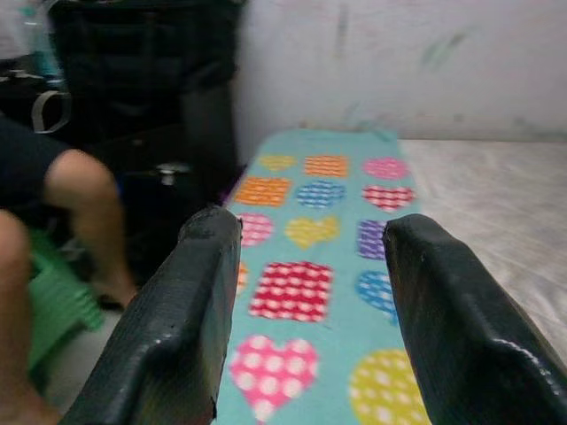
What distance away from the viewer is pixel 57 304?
0.938 m

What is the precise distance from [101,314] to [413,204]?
953mm

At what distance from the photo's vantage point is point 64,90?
0.997m

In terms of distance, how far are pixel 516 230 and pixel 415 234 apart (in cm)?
80.3

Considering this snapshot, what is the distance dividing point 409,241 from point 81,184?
34.75 inches

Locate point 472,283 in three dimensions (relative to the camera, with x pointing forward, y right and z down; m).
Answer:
(0.064, 0.033, 0.013)

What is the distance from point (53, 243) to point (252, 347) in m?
0.694

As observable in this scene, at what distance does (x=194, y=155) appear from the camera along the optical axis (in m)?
1.047

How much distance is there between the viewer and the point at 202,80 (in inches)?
36.63

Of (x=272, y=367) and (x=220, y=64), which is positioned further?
(x=220, y=64)

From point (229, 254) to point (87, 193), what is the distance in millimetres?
864

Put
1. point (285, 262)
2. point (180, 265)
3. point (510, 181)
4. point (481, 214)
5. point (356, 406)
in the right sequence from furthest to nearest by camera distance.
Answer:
point (510, 181)
point (481, 214)
point (285, 262)
point (356, 406)
point (180, 265)

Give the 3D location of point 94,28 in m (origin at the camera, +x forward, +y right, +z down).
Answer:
(0.886, -0.460, -0.444)

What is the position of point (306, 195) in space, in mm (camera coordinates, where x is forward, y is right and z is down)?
(901, 60, -37)

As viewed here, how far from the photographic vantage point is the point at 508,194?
867 millimetres

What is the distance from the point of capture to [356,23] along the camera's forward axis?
3.608 ft

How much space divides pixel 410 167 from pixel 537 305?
51.7cm

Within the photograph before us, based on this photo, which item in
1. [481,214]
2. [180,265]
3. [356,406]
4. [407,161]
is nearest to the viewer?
[180,265]

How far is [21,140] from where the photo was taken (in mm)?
797

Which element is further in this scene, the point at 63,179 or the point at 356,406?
the point at 63,179

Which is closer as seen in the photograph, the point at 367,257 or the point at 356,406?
the point at 356,406

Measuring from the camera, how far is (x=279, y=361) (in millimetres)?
511

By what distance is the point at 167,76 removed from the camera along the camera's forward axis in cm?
91.2
